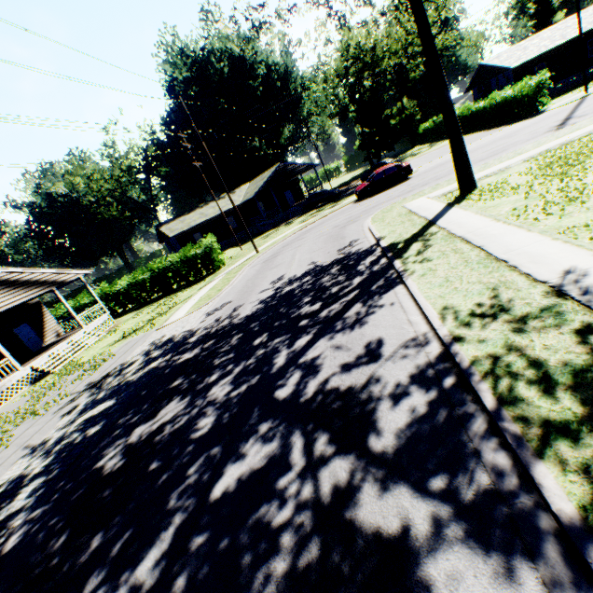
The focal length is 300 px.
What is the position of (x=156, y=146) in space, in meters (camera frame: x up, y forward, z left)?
(24.86, 49.38, 23.29)

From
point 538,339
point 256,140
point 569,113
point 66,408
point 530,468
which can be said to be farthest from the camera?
point 256,140

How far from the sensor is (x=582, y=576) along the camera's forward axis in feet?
7.97

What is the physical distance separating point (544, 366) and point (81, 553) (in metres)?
7.61

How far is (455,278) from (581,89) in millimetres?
34838

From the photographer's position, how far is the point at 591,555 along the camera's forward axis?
243cm

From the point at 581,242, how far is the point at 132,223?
79.6 metres

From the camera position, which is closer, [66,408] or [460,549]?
[460,549]

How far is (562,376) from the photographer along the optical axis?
152 inches

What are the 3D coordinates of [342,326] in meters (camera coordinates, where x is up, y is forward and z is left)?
(-0.78, 7.73, -1.20)

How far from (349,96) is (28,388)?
157 feet

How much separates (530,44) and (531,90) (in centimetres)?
1471

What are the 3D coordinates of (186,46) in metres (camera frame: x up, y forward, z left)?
(35.54, 42.18, 15.67)

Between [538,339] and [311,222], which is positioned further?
[311,222]

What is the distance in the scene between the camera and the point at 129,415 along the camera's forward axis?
8482 mm

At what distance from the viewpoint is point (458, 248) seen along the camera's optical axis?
28.3 feet

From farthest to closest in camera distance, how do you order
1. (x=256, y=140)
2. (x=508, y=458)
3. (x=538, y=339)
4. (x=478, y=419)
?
(x=256, y=140) > (x=538, y=339) > (x=478, y=419) > (x=508, y=458)

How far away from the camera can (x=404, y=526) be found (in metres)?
3.26

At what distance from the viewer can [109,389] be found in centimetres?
1103

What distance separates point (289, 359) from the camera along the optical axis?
7.42 meters

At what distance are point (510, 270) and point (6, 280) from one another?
83.5 ft

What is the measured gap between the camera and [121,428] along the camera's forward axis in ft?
26.2

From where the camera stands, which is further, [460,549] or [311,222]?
[311,222]
